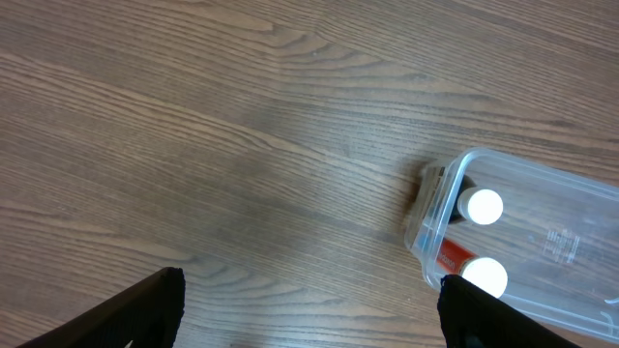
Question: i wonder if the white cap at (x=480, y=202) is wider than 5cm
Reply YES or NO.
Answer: NO

